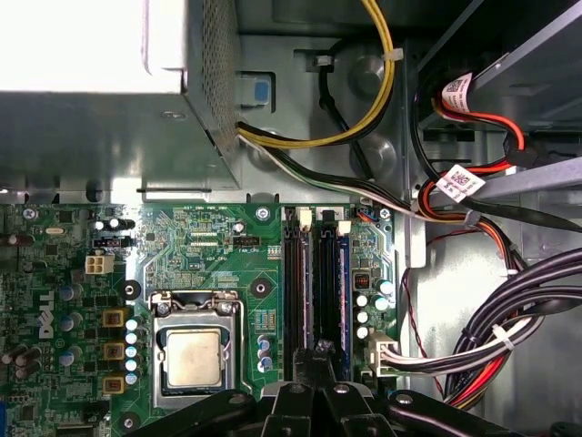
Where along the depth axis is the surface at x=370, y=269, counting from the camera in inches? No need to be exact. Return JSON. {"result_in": 8}
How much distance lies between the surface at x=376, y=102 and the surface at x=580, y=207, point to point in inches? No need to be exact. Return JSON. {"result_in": 5}
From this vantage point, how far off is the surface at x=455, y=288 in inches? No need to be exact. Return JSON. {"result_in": 9}
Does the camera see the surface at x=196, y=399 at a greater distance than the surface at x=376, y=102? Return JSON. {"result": true}
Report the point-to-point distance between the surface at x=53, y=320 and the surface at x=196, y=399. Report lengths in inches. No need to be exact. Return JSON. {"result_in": 4}
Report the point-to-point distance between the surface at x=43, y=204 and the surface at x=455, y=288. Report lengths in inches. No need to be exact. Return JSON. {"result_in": 10}
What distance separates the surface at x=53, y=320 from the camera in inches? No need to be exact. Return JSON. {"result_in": 8}
